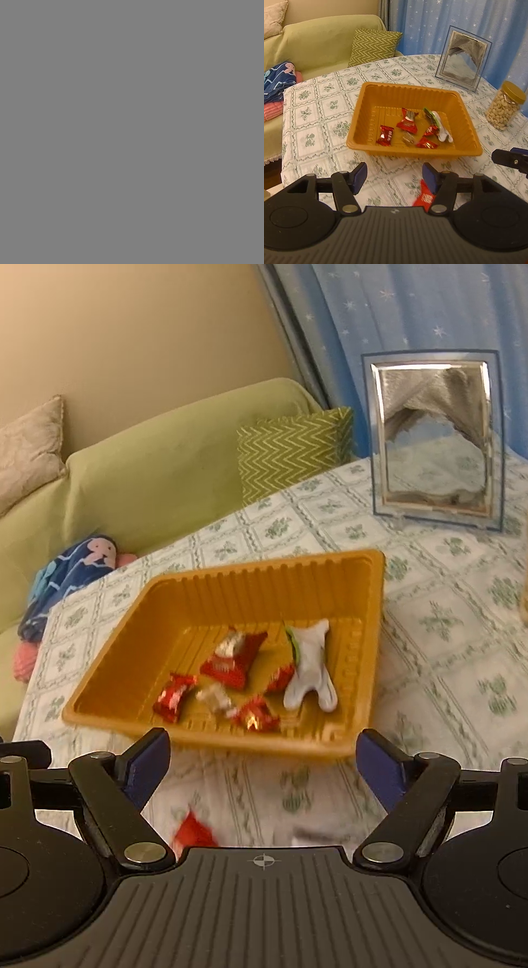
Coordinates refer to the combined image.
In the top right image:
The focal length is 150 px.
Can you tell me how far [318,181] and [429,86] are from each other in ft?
1.626

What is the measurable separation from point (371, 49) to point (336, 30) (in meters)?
0.389

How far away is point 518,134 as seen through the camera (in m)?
0.417

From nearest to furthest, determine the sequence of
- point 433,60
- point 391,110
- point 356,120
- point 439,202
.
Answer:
1. point 439,202
2. point 356,120
3. point 391,110
4. point 433,60

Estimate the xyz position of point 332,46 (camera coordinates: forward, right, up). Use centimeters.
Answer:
(103.8, -53.2, 71.3)

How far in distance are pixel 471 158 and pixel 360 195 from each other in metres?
0.270

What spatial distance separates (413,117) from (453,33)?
0.370 meters

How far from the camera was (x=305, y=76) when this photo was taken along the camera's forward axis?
105.5cm

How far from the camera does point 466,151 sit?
0.901ft

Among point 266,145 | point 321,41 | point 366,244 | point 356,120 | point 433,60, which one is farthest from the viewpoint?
point 321,41

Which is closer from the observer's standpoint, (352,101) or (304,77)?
(352,101)

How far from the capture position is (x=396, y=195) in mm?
271

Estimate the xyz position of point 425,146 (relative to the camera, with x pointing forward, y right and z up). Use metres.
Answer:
(0.335, 0.067, -0.033)

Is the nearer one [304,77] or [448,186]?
[448,186]

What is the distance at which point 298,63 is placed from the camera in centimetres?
98.3

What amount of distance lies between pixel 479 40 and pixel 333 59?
3.755ft

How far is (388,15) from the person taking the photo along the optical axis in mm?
1143

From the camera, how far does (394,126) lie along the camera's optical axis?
37.9cm

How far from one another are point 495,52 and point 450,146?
2.055ft

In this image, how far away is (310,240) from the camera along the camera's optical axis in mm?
37

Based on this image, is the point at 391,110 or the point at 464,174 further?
the point at 391,110

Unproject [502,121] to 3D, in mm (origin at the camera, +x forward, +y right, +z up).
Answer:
(395, 338, 33)

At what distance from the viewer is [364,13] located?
1191mm
